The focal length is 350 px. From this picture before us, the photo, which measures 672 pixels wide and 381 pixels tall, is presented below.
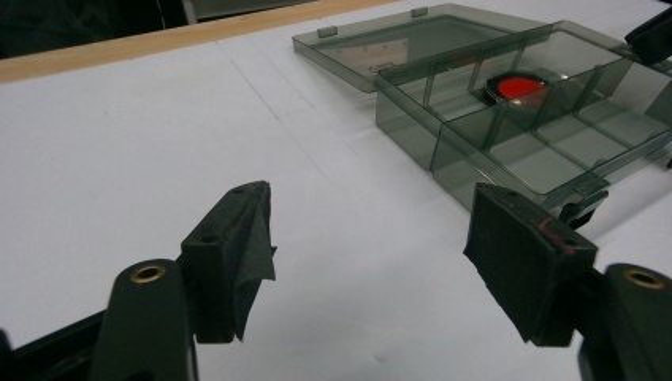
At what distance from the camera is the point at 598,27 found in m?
0.396

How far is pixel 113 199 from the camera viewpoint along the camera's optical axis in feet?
0.660

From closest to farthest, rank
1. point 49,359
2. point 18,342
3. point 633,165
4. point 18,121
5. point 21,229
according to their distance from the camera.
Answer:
point 49,359
point 18,342
point 21,229
point 633,165
point 18,121

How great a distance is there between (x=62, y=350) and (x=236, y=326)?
3.0cm

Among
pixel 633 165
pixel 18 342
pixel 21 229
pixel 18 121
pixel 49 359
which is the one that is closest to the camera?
pixel 49 359

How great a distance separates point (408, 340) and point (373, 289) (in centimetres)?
2.7

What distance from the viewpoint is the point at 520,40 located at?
0.916ft

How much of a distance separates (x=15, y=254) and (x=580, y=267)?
236 millimetres

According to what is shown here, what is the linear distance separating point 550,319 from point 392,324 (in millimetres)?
92

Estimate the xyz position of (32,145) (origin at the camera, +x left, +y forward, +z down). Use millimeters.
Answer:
(207, 232, -31)

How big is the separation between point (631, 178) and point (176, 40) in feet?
1.418

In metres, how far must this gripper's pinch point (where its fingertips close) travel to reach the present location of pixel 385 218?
0.084

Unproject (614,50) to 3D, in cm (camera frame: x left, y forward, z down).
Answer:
(-21.8, 26.8, -11.1)

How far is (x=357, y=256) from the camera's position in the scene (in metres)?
0.178

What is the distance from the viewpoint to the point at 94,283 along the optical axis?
0.537 feet

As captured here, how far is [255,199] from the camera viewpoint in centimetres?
9.0

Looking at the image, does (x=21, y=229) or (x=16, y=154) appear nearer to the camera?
(x=21, y=229)

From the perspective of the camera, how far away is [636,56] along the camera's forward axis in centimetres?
25.7

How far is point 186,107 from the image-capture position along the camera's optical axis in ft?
0.876

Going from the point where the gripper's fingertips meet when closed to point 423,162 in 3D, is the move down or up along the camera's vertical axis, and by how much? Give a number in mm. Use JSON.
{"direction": "up", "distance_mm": 25}

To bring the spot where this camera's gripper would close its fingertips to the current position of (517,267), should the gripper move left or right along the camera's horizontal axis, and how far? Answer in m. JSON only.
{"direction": "right", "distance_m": 0.032}

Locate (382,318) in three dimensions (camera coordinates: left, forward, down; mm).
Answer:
(-21, 155, 57)

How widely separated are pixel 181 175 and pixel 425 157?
0.154m

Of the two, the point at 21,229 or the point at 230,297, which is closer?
the point at 230,297

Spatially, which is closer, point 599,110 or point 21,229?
point 21,229

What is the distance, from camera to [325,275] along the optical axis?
17.0cm

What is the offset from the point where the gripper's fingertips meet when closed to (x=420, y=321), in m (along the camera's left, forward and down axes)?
(-0.029, 0.041, 0.051)
